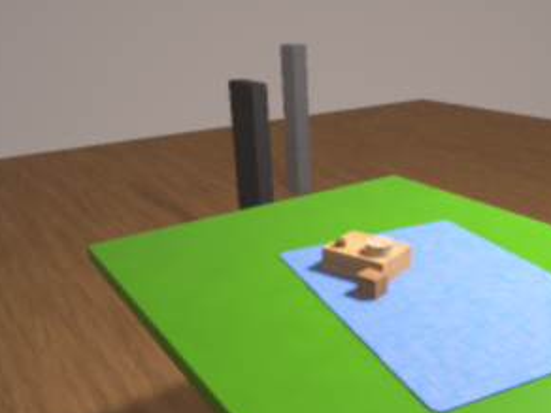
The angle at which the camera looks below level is 19 degrees.
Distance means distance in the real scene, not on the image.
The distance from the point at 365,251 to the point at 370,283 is 0.079 m.
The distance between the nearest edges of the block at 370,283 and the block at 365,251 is 0.011 m.
